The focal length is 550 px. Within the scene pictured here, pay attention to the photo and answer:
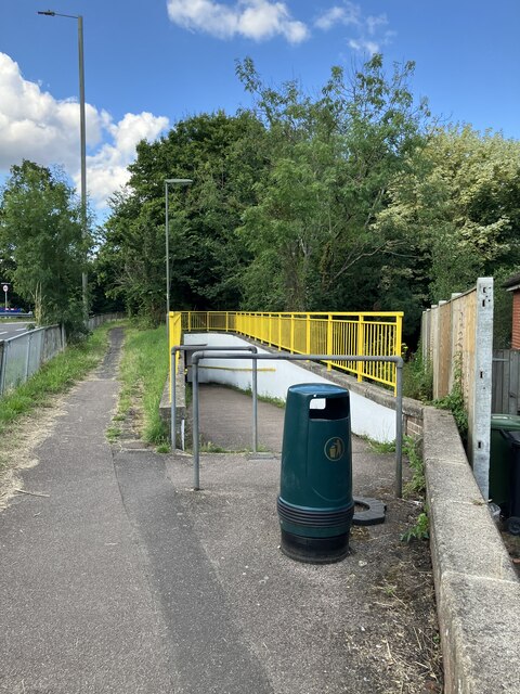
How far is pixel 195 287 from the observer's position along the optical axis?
33.2 metres

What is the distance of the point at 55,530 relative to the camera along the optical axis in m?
3.92

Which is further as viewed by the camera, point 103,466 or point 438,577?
point 103,466

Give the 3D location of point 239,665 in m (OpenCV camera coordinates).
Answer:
(-0.09, 1.39, 2.42)

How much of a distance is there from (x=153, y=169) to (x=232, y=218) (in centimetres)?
1103

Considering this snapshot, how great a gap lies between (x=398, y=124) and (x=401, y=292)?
26.3ft

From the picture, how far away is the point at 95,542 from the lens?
12.2 ft

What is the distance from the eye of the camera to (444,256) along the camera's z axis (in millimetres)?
22203

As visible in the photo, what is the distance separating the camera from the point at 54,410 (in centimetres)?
868

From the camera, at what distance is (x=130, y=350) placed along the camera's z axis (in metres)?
21.2

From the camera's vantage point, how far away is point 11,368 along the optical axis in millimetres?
9883

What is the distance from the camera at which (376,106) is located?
72.5ft

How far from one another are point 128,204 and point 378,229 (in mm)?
21509

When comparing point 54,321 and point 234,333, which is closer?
point 54,321

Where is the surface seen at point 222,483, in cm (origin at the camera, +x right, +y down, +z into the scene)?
(-34, 123, 501)

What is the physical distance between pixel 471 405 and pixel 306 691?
3.25m

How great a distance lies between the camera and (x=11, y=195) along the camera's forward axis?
16.9 meters

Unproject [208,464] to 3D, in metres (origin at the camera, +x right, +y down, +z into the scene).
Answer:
(-0.53, 1.21, 5.66)

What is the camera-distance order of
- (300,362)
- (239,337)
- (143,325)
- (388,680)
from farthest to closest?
(143,325) → (239,337) → (300,362) → (388,680)

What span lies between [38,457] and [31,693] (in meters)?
3.93

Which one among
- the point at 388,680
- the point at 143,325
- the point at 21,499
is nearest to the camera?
the point at 388,680

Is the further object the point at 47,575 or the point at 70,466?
the point at 70,466

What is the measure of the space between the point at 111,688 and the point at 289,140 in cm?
2341
